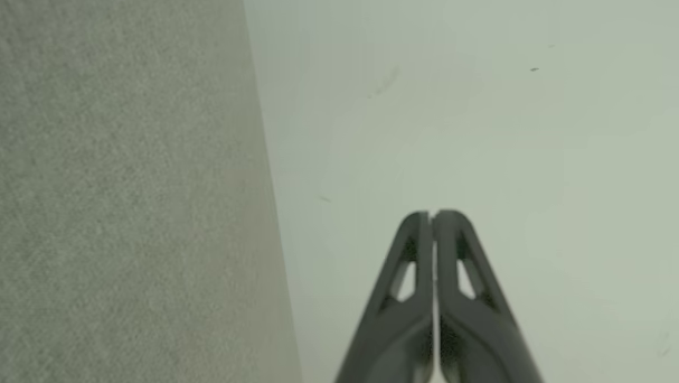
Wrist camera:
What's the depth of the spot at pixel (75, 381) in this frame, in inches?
7.9 in
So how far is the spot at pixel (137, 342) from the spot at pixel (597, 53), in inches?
19.7 in
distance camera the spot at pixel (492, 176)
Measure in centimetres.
64.0 cm
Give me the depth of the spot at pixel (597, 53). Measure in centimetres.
53.4 cm
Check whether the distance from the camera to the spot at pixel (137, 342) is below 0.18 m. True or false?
false
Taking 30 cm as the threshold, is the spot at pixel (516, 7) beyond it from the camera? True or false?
true
